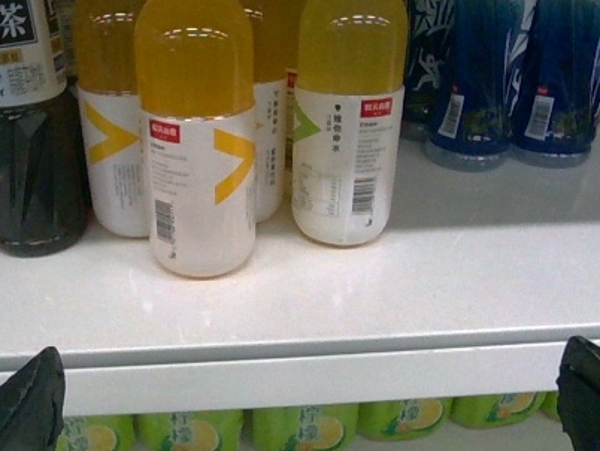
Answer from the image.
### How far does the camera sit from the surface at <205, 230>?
Depth: 330 millimeters.

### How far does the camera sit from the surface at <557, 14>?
Depth: 478 millimeters.

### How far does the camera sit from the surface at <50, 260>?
Depth: 361 millimeters.

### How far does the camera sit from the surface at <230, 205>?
Depth: 328 millimeters.

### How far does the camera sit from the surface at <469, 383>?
Depth: 325 millimeters.

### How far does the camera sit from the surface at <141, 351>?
Depth: 298 millimeters.

